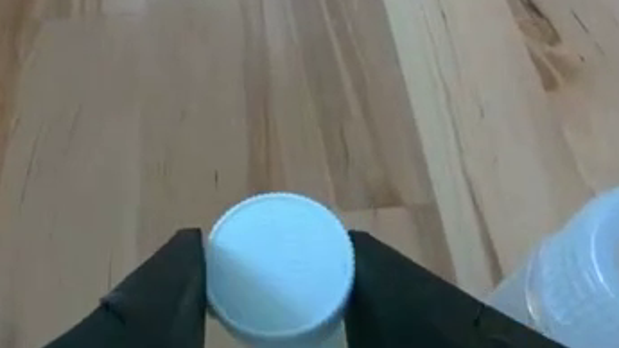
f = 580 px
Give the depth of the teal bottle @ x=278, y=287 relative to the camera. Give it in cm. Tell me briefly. About 9.0cm from the camera.
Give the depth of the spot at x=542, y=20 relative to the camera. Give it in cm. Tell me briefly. About 21.4cm from the camera.
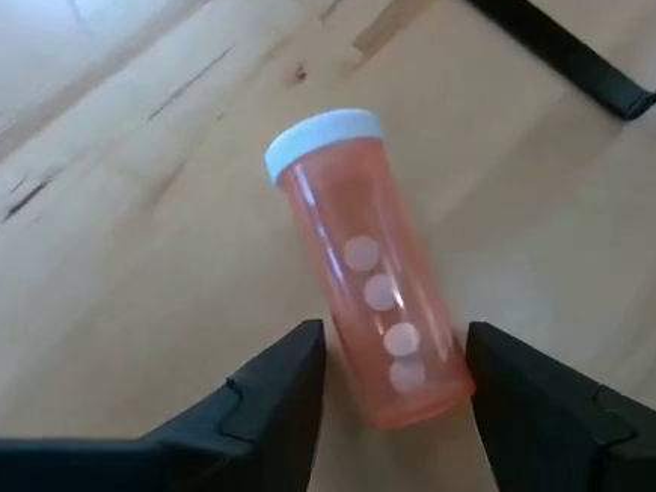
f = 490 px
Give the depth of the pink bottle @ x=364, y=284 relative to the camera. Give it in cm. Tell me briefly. About 10.1cm from the camera.
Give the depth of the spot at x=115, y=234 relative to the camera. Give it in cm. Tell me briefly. About 11.6cm from the camera.
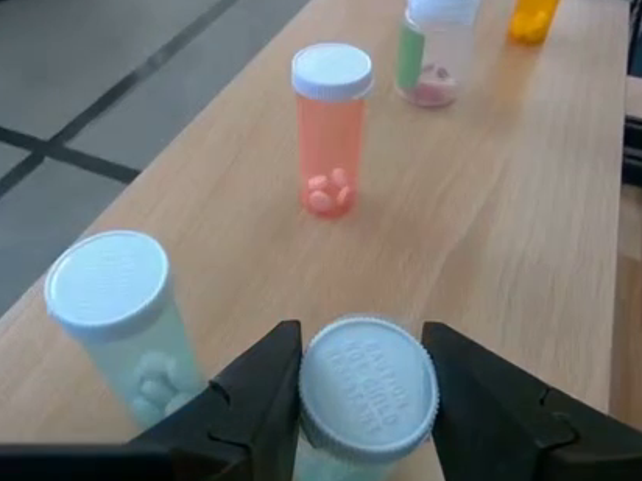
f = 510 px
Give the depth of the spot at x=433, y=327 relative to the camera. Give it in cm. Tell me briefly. About 10.1cm from the camera.
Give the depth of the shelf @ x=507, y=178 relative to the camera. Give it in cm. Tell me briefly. About 21.2cm from the camera.
